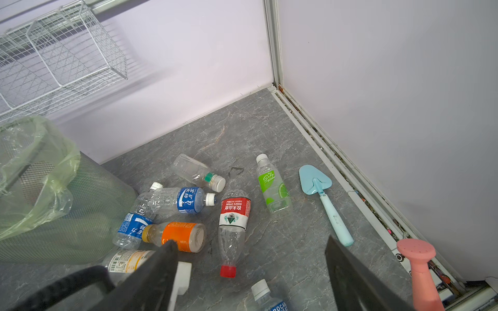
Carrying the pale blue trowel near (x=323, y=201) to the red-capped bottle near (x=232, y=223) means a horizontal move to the left in the frame.
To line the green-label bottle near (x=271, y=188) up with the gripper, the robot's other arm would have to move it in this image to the left.
